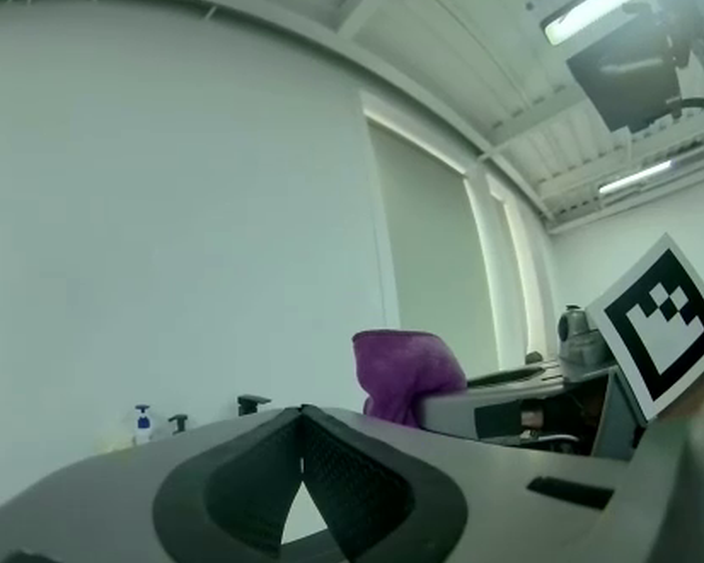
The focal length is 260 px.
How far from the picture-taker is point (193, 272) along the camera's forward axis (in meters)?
0.66

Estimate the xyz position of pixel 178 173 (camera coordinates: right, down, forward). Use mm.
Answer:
(-546, -359, 665)

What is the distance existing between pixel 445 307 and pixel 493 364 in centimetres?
97.4

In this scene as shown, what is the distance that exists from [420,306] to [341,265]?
0.79 metres

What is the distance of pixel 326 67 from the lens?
130.0cm

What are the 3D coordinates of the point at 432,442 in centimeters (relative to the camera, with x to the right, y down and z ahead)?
(2.9, 5.3, 8.0)

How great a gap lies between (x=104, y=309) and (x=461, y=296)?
84.54 inches

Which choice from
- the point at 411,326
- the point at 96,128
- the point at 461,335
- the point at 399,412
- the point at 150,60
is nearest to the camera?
the point at 399,412

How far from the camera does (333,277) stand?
0.99 meters

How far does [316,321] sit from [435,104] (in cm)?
199.3

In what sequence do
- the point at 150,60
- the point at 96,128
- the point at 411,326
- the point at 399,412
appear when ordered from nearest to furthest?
1. the point at 399,412
2. the point at 96,128
3. the point at 150,60
4. the point at 411,326

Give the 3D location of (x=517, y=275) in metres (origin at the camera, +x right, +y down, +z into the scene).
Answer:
(2.037, -0.065, 3.053)

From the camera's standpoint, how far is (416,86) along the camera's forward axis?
1664mm

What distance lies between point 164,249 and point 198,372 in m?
0.38

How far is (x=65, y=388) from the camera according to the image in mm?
370

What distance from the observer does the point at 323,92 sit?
1209 millimetres

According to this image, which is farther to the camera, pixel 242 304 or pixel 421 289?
pixel 421 289

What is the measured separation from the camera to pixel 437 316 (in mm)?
1747

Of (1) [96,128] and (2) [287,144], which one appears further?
(2) [287,144]

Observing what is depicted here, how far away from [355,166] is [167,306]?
104.4 cm

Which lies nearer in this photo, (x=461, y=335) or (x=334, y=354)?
(x=334, y=354)

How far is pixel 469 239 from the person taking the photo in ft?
7.68

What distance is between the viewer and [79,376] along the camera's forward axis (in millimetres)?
401
